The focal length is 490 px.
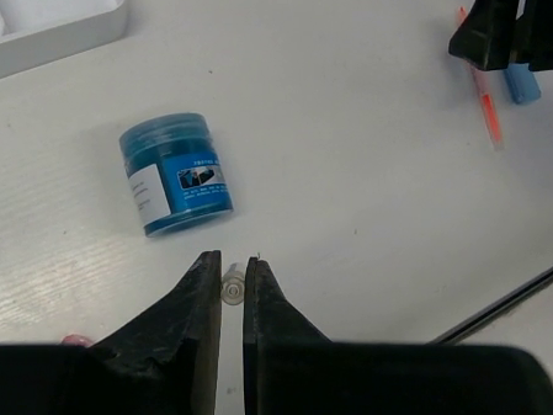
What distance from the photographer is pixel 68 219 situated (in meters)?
0.344

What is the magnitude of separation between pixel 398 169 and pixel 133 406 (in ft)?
1.326

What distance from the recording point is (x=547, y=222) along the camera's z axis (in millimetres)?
465

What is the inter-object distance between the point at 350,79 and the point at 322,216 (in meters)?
0.128

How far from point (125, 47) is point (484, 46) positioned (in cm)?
28.2

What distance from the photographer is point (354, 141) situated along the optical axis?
16.63 inches

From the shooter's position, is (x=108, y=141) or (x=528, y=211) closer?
(x=108, y=141)

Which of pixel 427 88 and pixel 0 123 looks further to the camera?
pixel 427 88

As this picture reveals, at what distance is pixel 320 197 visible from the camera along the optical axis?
404 millimetres

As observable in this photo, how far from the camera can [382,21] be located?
1.491 ft

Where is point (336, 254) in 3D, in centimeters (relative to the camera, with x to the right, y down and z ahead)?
(4.9, 3.8, 39.8)

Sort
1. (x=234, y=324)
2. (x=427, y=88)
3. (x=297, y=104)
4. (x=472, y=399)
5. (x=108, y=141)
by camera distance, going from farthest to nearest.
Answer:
(x=427, y=88), (x=297, y=104), (x=108, y=141), (x=234, y=324), (x=472, y=399)

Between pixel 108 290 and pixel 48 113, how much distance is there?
139 millimetres

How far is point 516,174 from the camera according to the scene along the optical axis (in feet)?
1.526

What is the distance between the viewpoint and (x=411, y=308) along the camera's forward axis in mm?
408

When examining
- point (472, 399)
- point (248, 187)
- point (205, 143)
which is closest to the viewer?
point (472, 399)

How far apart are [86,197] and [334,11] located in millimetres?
272

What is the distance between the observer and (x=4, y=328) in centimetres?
31.9

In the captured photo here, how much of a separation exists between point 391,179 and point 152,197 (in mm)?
214

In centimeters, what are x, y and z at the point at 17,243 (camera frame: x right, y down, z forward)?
(-18.3, 2.5, 33.1)

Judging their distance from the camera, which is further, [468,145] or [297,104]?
[468,145]

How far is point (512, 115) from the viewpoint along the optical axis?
477mm

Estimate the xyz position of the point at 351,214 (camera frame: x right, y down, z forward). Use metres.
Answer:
(0.062, 0.006, 0.409)
